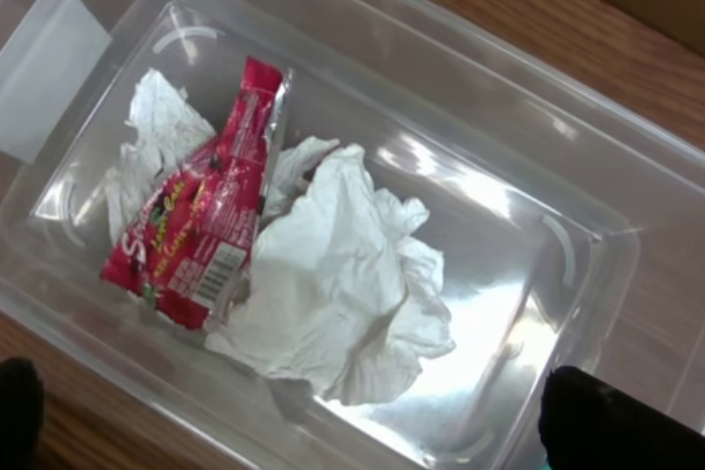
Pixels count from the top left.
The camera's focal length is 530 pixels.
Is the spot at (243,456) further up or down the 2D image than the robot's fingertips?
The spot at (243,456) is further down in the 2D image.
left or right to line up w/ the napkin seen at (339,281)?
That's right.
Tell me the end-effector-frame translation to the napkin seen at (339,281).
Go 2.4 centimetres right, 8.1 centimetres down and 15.0 centimetres forward.
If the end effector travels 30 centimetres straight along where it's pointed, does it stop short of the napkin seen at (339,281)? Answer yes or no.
no
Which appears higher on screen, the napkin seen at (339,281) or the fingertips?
In the picture, the napkin seen at (339,281) appears higher than the fingertips.
